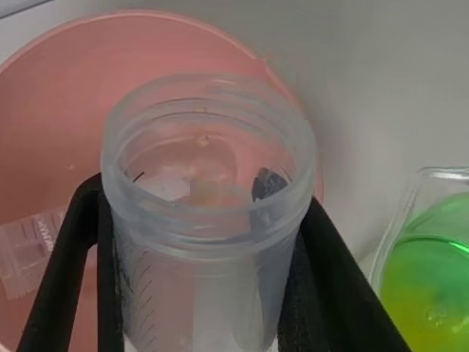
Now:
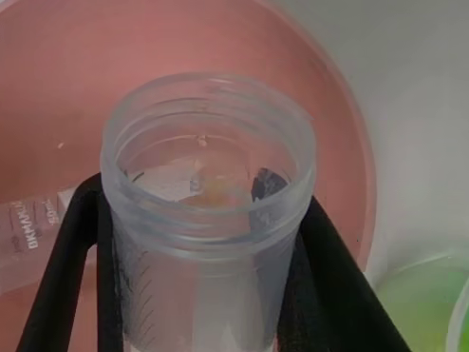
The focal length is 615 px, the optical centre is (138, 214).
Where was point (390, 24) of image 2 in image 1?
[351, 33]
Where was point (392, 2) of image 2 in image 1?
[351, 14]
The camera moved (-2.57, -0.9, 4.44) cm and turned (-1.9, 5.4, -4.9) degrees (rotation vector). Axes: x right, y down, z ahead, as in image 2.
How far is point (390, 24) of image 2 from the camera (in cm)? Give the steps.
In image 1: (351, 33)
Lens distortion: small
Without the rotation = (351, 33) rotated by (1.9, -5.4, 4.9) degrees = (305, 32)
Shift in x = 305 − 390 = -85 px
Pixels from centre = 305 − 138 = 167 px
Depth = (focal length × move right − pixels from centre × move ahead) / shift = (615 × (-2.57) − 167 × 4.44) / (-85) = (-1580.55 − 741.48) / (-85) = -2322.03 / (-85) = 27.3 cm
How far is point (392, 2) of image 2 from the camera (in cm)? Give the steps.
In image 1: (351, 14)
Lens distortion: small
Without the rotation = (351, 14) rotated by (1.9, -5.4, 4.9) degrees = (307, 14)
Shift in x = 307 − 392 = -85 px
Pixels from centre = 307 − 138 = 169 px
Depth = (focal length × move right − pixels from centre × move ahead) / shift = (615 × (-2.57) − 169 × 4.44) / (-85) = (-1580.55 − 750.36) / (-85) = -2330.91 / (-85) = 27.4 cm
